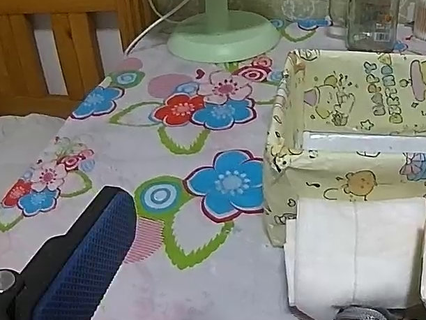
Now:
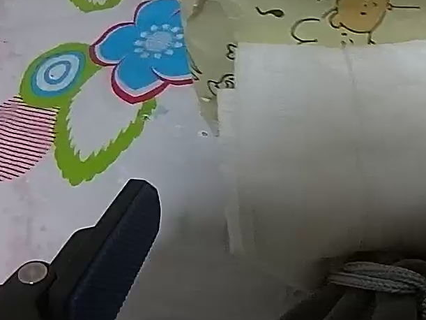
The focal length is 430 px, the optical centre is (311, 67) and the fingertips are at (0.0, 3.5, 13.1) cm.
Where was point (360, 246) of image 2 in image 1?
[354, 302]
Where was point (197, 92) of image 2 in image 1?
[264, 220]
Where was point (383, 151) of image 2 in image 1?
[368, 256]
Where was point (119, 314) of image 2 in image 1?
out of view
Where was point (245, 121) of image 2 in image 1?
[299, 240]
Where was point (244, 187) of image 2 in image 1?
[297, 275]
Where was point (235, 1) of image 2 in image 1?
[295, 178]
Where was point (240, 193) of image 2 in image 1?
[295, 279]
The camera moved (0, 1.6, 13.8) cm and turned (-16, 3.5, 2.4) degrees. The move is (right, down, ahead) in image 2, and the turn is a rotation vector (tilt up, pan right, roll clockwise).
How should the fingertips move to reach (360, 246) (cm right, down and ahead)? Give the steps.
Match in image 1: (354, 302)
Lens distortion: too large to triangulate
Estimated depth ≈ 11.8 cm
Right of the camera ≈ 1.5 cm
Down from the camera ≈ 5.2 cm
From the fingertips = (right, down, depth) − fingertips = (1.5, 5.2, 11.8) − (0.0, 3.5, 13.1) = (1.5, 1.7, -1.3) cm
Between the fingers? maybe
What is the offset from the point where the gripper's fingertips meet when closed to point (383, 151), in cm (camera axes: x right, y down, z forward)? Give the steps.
Match in image 1: (368, 256)
Lens distortion: too large to triangulate
Estimated depth ≈ 12.3 cm
Right of the camera = (x − centre x) × depth / focal length = (383 − 311) × 12.3 / 430 = 2.1 cm
Down from the camera = (y − centre y) × depth / focal length = (151 − 67) × 12.3 / 430 = 2.4 cm
From the fingertips = (right, down, depth) − fingertips = (2.1, 2.4, 12.3) − (0.0, 3.5, 13.1) = (2.1, -1.1, -0.8) cm
Between the fingers? maybe
